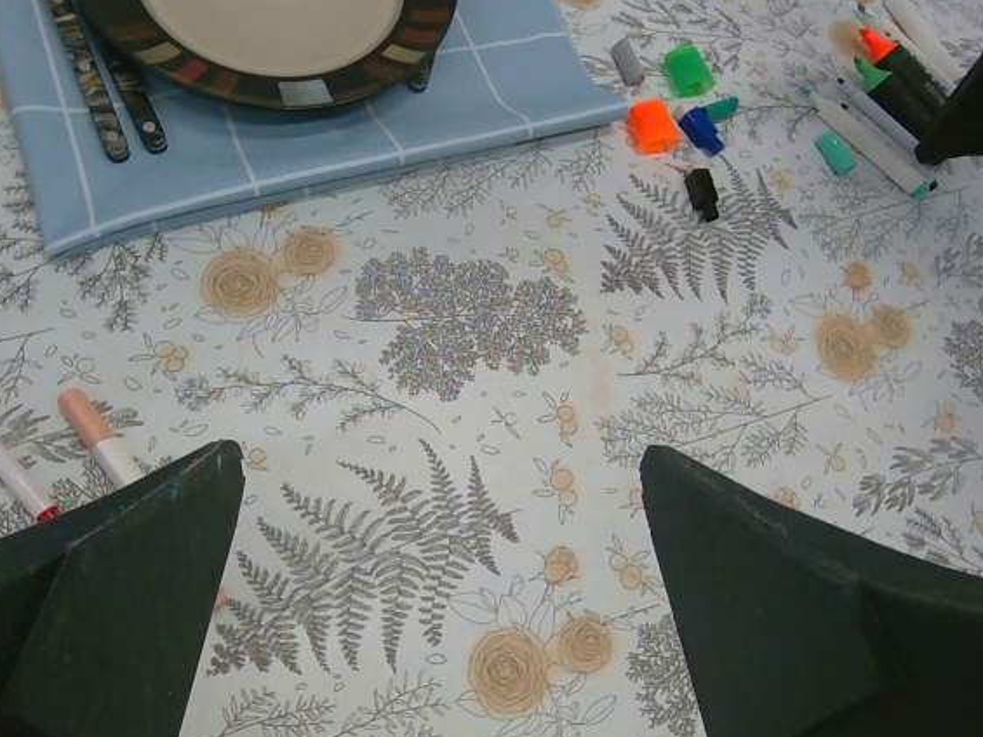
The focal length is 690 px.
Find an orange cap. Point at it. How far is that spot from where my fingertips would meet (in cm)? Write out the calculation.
Where the fingertips would meet: at (441, 460), depth ≈ 14.9 cm
Orange cap: at (653, 127), depth ≈ 43.5 cm
Ahead = object depth - fingertip depth = 43.5 - 14.9 = 28.6 cm
Right of the fingertips ≈ 13.3 cm
Down from the fingertips ≈ -17.9 cm
Total distance = sqrt(ahead^2 + right^2 + down^2) = sqrt(28.6^2 + 13.3^2 + (-17.9)^2) = 36.3 cm
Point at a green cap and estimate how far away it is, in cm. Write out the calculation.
Location: (688, 68)
Opposite edges: (675, 48), (700, 94)
Size in pixels = sqrt((700 - 675)^2 + (94 - 48)^2) = 52 px
True size ≈ 3.5 cm
Distance = focal length * true size / size in pixels = 690 * 3.5 / 52 = 46.4 cm
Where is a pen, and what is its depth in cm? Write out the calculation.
Location: (830, 112)
Opposite edges: (802, 88), (926, 194)
Size in pixels = sqrt((926 - 802)^2 + (194 - 88)^2) = 163 px
True size ≈ 11.5 cm
Distance = focal length * true size / size in pixels = 690 * 11.5 / 163 = 48.7 cm
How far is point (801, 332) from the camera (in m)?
0.422
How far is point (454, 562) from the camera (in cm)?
33.6
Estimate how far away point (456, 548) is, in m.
0.338
